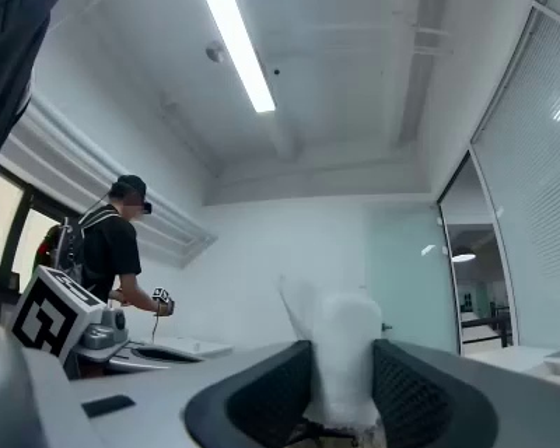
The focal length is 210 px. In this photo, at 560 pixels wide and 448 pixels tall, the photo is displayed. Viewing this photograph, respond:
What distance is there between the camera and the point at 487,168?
0.906 metres

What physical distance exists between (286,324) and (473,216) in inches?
94.58

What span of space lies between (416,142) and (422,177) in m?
0.551

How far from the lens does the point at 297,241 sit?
221.3 centimetres

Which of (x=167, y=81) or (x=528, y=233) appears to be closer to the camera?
(x=528, y=233)

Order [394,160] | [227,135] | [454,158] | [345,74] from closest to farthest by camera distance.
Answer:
[454,158], [345,74], [394,160], [227,135]

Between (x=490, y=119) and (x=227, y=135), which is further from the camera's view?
(x=227, y=135)

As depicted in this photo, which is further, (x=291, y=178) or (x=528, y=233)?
(x=291, y=178)

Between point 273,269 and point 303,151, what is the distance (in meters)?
1.570

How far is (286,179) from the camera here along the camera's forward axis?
2643 millimetres

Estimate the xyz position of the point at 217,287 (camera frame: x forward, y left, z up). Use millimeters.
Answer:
(2328, 704, -686)

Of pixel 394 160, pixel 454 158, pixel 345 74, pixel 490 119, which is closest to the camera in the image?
pixel 490 119

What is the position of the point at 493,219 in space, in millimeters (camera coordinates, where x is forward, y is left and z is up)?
(861, -1262, 55)

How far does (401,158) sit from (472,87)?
140.2 cm

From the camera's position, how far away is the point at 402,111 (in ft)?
6.194

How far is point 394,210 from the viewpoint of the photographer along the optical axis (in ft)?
6.493

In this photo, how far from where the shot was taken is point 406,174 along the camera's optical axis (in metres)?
2.179

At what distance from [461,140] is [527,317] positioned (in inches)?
51.45

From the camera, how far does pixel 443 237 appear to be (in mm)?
1696

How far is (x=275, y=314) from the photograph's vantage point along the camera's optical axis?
78.95 inches

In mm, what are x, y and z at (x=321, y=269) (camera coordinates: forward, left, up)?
(2013, -393, -446)

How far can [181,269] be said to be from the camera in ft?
8.497

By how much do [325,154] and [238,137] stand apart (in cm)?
112.3
